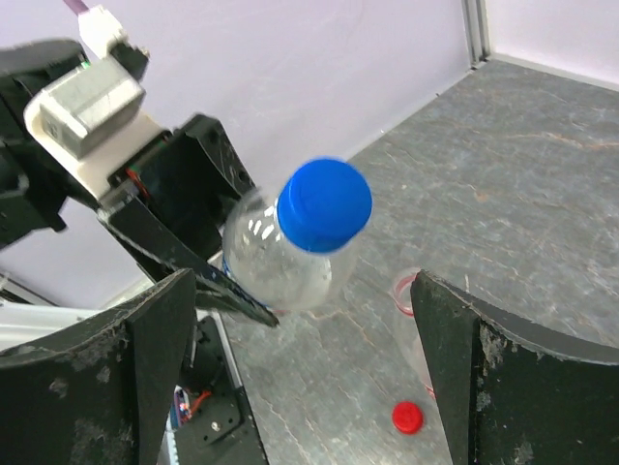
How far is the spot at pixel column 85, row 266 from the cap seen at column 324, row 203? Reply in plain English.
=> Somewhere around 0.747 meters.
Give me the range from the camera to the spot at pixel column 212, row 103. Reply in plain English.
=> It's about 0.657 meters away.
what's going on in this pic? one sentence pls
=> A wrist camera looks down at a grey marbled surface where another black robot gripper is next to a clear bottle with a blue cap, with a clear open container and a red cap nearby.
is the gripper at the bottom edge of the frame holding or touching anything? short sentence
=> No, its two black fingers look open with nothing gripped between them.
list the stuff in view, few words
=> robot arm, blue-capped clear bottle, clear open container, red cap, black gripper fingers, white panels
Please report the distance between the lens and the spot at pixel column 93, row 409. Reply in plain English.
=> Somewhere near 0.078 meters.
